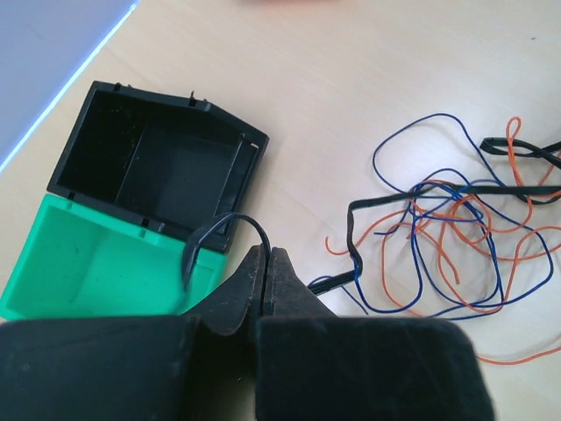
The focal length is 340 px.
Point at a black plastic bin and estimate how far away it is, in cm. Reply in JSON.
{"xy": [164, 162], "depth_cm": 38.8}
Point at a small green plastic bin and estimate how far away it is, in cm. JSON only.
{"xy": [88, 263], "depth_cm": 38.4}
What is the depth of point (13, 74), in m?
0.41
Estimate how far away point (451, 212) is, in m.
0.30
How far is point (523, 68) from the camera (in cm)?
30.4
